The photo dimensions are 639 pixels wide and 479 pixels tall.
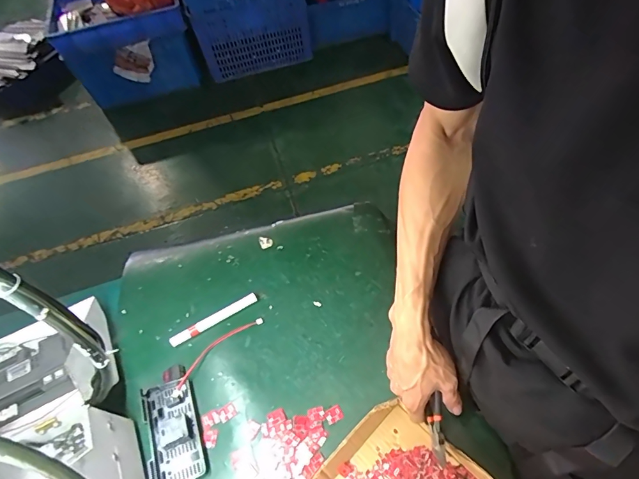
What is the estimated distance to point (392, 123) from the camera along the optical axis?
1951 millimetres

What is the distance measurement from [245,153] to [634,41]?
6.026ft

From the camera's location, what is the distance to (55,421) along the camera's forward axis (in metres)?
0.512

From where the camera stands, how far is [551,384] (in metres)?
0.337

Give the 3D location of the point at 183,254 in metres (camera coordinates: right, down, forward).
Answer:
(-0.254, 0.028, 0.780)

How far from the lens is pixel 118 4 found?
179.6 cm

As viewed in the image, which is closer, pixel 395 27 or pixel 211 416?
pixel 211 416

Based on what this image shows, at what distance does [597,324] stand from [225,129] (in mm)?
2041

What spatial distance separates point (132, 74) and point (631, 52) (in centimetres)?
231.2

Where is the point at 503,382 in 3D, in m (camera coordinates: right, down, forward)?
(0.173, 0.134, 0.358)

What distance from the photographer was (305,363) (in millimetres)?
628

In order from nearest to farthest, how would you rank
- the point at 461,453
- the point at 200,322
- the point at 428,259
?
1. the point at 428,259
2. the point at 461,453
3. the point at 200,322

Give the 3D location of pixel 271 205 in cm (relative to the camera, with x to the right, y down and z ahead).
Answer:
(-20.3, -15.0, 177.3)

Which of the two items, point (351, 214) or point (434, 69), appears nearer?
point (434, 69)

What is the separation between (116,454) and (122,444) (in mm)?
17

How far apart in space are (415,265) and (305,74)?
2029 millimetres

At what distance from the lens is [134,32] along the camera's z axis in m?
1.925

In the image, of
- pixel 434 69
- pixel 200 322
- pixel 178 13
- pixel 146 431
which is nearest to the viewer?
pixel 434 69

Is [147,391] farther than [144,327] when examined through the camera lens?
No

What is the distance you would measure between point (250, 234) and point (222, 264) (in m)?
0.080

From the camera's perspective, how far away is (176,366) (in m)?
0.636

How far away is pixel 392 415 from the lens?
55.8 centimetres

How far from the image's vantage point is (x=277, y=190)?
1.805 metres
